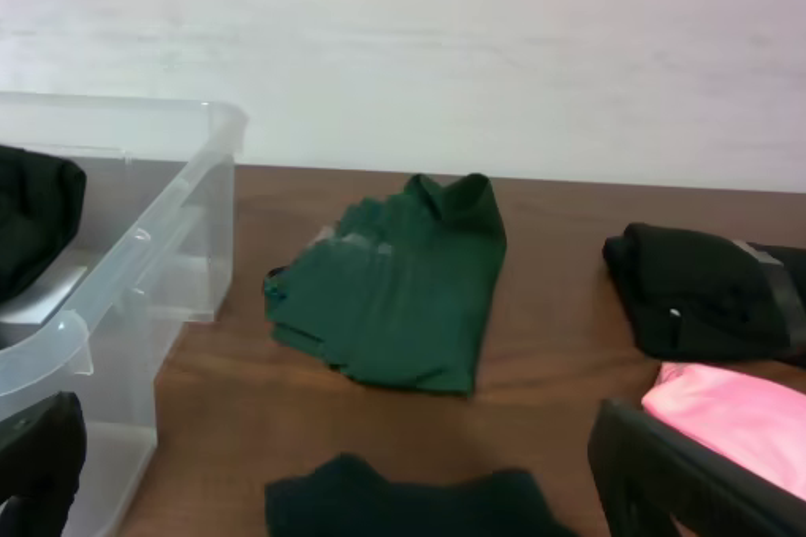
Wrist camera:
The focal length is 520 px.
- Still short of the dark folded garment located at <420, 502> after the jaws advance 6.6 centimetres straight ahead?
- yes
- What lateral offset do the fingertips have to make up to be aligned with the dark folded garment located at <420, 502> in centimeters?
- 4.1 centimetres right
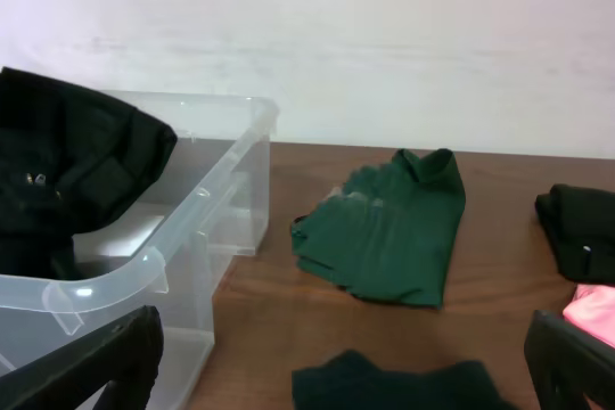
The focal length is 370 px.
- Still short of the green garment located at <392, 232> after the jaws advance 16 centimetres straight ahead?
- yes
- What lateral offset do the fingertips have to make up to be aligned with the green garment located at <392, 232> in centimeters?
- 4.3 centimetres right
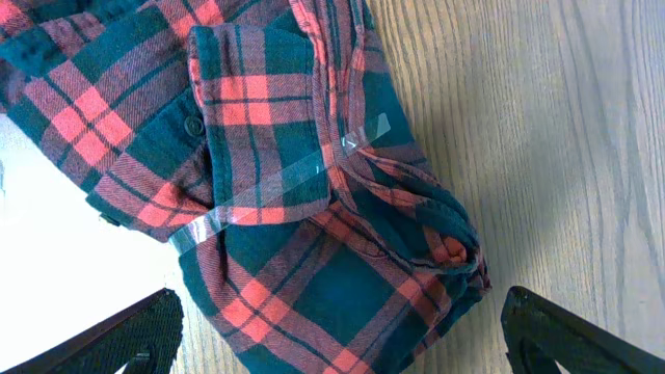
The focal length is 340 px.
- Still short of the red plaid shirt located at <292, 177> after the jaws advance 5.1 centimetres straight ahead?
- yes
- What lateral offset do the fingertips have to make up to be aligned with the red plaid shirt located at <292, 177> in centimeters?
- 2.3 centimetres left
